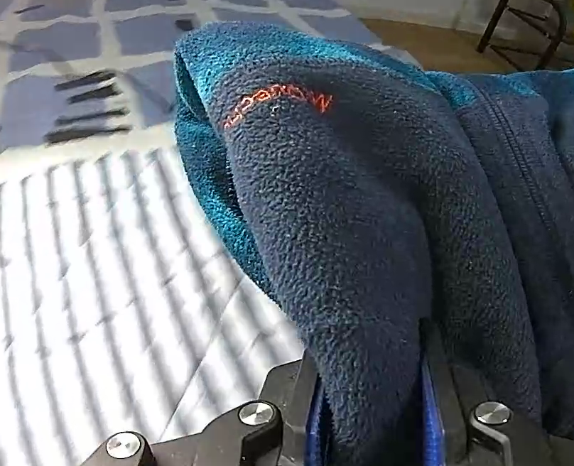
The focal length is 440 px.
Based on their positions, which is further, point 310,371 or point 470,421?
point 310,371

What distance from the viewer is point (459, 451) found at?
6.5 cm

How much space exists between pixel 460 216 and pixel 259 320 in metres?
0.177

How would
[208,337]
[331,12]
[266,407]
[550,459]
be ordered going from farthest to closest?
[331,12], [208,337], [266,407], [550,459]

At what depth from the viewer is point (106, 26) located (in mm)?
514

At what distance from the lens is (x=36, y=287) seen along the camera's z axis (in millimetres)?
247

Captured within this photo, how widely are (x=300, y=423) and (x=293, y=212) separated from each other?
45 millimetres

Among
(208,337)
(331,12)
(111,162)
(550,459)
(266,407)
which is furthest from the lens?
(331,12)

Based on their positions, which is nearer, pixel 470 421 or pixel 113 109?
pixel 470 421

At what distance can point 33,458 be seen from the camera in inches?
7.05

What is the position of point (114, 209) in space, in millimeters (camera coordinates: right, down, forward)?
(-128, -16, 305)

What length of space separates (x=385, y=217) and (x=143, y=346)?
187mm

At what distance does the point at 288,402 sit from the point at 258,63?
85mm

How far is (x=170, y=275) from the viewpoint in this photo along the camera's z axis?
0.276 metres

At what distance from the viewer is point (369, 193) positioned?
4.09 inches

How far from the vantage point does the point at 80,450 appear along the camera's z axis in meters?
0.190

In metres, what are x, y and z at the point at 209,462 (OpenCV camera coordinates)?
(-0.015, 0.038, 0.066)

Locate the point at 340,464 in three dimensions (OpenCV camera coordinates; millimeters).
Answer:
(10, 50, 84)

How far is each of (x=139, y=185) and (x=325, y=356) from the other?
277mm

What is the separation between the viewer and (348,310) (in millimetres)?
91

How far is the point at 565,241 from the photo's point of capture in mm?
149

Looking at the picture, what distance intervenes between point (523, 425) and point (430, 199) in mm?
66

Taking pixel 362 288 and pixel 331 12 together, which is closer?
pixel 362 288
